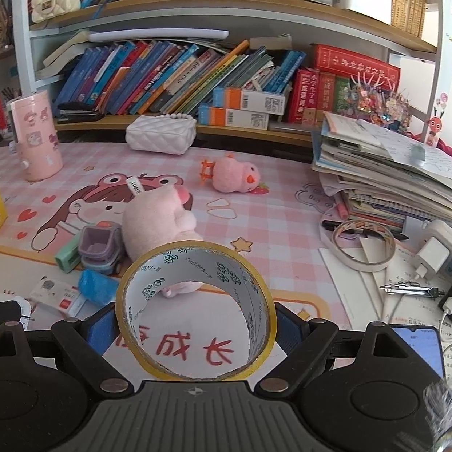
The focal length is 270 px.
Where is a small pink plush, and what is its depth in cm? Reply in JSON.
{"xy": [228, 174], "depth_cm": 37.8}
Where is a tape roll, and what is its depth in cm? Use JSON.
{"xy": [178, 261], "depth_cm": 15.2}
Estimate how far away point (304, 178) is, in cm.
44.9
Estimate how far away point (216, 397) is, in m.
0.05
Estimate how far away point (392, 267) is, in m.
0.27
